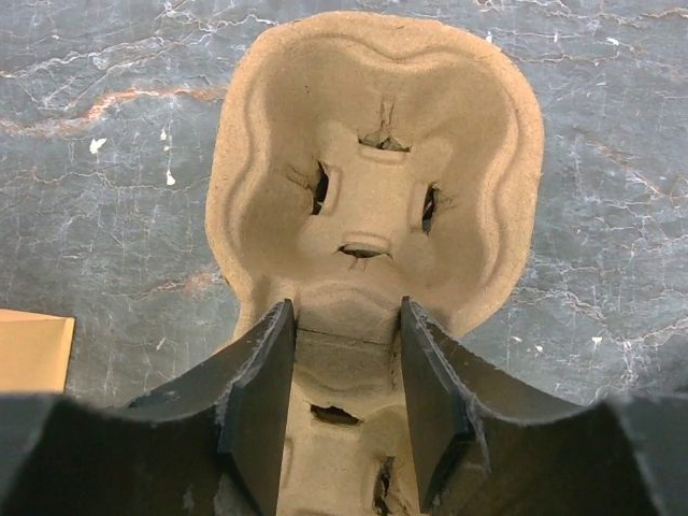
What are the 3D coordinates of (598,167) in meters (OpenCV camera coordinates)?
(0.122, -0.044, 0.220)

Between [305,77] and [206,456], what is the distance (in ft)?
0.432

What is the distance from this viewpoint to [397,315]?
0.150 meters

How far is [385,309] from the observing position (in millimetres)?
149

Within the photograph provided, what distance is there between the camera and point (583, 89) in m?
0.224

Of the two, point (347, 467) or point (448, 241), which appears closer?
point (448, 241)

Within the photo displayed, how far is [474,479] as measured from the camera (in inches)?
2.42

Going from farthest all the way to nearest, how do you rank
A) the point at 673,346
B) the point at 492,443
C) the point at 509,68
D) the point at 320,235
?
the point at 673,346, the point at 320,235, the point at 509,68, the point at 492,443

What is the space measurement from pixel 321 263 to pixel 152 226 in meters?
0.119

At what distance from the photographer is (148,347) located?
23.8 centimetres

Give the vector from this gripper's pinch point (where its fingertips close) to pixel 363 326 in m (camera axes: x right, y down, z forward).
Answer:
(0.005, 0.005, 0.000)

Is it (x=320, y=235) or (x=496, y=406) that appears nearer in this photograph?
(x=496, y=406)

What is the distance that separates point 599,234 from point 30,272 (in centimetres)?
29.2

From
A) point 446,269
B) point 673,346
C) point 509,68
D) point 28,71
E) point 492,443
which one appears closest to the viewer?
point 492,443

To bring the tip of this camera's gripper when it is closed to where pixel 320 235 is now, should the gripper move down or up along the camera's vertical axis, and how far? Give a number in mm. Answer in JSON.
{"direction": "up", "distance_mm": 26}

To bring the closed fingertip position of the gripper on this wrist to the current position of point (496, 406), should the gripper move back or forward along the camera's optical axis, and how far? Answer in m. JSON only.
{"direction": "back", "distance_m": 0.080}

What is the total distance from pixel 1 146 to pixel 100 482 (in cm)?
29.0

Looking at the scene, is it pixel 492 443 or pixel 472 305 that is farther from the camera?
pixel 472 305

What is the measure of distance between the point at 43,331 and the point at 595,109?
28.9cm

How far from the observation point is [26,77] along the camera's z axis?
0.264m

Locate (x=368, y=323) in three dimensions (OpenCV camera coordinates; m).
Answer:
(0.008, 0.021, 0.149)

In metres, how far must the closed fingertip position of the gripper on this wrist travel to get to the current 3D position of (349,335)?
0.008

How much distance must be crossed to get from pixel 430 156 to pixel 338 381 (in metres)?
0.092

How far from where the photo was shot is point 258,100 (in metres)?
0.150

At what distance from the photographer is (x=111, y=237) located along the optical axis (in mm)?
247

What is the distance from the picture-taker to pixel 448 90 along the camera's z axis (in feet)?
0.515

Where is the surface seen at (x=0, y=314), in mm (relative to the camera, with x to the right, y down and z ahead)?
(-167, 28, 228)
